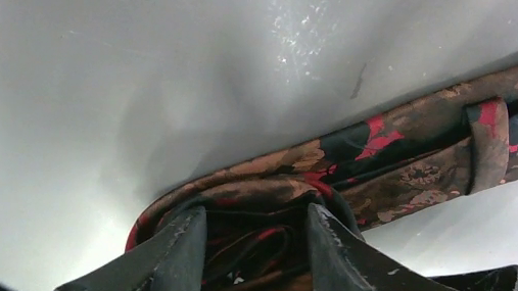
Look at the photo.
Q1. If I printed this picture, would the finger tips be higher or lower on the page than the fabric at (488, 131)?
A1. In the picture, the finger tips appear lower than the fabric at (488, 131).

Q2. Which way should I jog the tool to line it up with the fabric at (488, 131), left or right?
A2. I'd say right.

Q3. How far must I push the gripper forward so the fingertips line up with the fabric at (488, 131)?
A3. I'd say 2.8 cm.

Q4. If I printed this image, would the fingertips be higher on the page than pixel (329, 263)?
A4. Yes.

